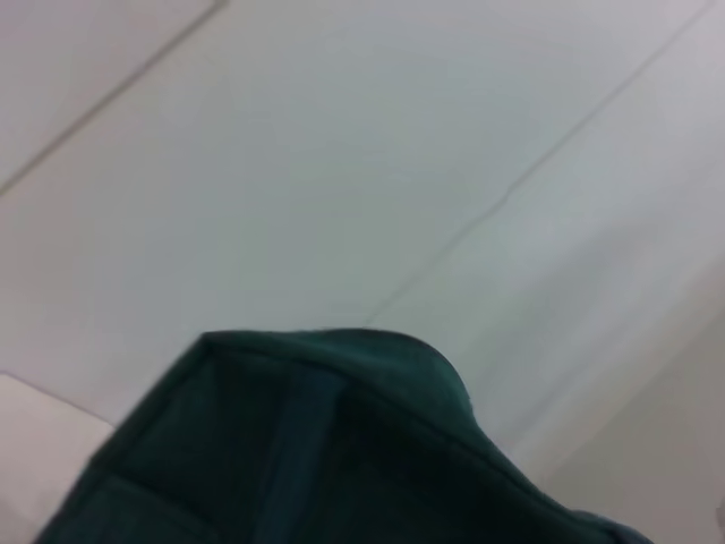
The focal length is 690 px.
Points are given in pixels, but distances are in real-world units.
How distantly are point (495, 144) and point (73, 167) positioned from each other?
1.246ft

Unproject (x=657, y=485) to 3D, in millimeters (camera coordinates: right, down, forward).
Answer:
(651, 454, 1503)

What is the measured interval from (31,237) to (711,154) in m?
0.883

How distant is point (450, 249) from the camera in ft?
2.327

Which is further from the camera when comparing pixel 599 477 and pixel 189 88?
pixel 599 477

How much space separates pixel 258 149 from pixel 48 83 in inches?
5.81

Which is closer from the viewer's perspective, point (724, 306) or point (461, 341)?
point (461, 341)

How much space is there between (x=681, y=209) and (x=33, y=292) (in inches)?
35.10

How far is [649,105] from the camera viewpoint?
0.767 meters

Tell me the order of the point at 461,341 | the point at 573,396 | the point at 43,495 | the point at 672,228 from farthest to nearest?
the point at 573,396 → the point at 672,228 → the point at 461,341 → the point at 43,495

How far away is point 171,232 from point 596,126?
468 mm

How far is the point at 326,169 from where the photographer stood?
53.5 centimetres

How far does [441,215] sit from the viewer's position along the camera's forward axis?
66.2 centimetres

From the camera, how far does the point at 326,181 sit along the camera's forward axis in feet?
1.784

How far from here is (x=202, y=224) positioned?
1.631 ft

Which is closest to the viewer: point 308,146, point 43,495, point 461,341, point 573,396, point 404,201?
point 43,495

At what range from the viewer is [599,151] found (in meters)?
0.763

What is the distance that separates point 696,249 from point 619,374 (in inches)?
12.36

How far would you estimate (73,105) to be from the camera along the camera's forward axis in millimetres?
389

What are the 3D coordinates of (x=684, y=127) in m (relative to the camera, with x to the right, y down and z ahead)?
(0.402, -0.181, 0.851)

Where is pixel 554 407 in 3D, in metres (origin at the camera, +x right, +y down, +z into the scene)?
(0.356, 0.237, 1.240)

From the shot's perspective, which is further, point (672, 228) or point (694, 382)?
point (694, 382)

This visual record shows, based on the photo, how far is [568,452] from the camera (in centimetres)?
152.6
